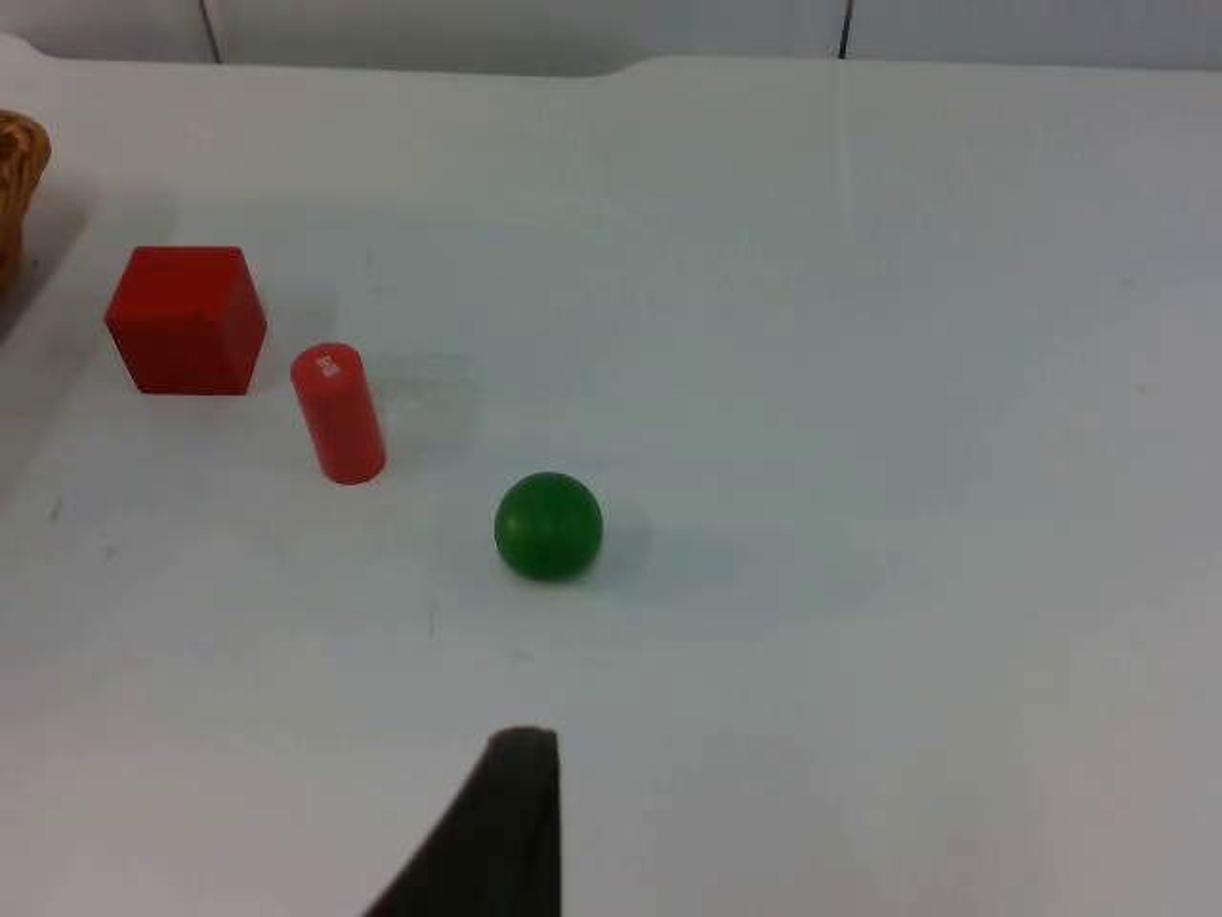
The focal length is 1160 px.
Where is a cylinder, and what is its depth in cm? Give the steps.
Location: (338, 409)
Endpoints: (306, 424), (374, 403)
Apparent size = sqrt((374 - 306)^2 + (424 - 403)^2) = 71 px
Actual size ≈ 2.9 cm
Distance from the camera = focal length * actual size / apparent size = 1160 * 2.9 / 71 = 47.4 cm
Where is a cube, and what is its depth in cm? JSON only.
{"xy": [184, 318], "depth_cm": 51.0}
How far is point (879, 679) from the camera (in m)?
0.445
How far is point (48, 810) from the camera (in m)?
0.415
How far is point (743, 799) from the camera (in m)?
0.413
